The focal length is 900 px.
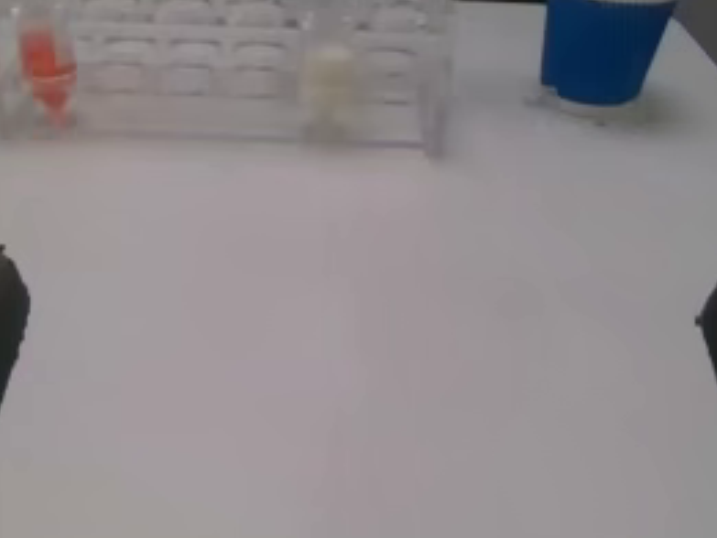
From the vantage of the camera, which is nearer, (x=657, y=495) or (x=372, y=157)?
(x=657, y=495)

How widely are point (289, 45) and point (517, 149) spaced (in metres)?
0.135

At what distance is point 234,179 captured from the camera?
449mm

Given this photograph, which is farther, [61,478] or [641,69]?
[641,69]

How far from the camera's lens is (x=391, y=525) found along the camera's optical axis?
28.0cm

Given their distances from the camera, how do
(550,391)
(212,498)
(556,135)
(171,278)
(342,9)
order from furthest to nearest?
(556,135) > (342,9) > (171,278) > (550,391) > (212,498)

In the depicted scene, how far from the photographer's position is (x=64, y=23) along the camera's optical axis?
46.0 centimetres

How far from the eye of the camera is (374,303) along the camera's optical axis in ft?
1.233

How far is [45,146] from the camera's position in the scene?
466 mm

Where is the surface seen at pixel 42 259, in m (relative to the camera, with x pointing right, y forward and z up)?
(-0.139, 0.385, 0.004)

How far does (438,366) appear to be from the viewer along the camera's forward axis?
345 mm

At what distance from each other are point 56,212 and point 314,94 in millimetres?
148

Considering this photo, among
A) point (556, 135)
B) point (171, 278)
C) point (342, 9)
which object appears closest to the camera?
point (171, 278)

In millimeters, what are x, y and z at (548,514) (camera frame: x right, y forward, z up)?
(61, 289, -80)

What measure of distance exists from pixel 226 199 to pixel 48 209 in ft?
0.279

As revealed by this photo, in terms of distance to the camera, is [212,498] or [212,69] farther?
[212,69]

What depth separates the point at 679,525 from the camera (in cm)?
29.0

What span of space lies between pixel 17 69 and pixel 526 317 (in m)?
0.296

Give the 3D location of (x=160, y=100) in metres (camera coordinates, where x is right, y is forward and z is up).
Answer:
(-0.108, 0.485, 0.091)

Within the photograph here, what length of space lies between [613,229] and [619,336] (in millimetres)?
84

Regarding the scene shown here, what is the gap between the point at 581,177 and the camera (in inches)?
18.72

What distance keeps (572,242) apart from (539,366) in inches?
3.72

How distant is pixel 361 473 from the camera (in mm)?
297
